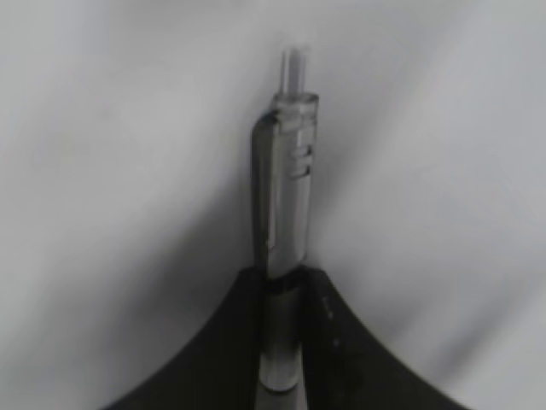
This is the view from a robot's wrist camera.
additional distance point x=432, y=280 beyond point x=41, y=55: 3 centimetres
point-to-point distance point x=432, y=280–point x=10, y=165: 12 centimetres
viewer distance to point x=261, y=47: 10 centimetres
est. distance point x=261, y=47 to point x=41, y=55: 5 centimetres
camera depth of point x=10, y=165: 11 centimetres
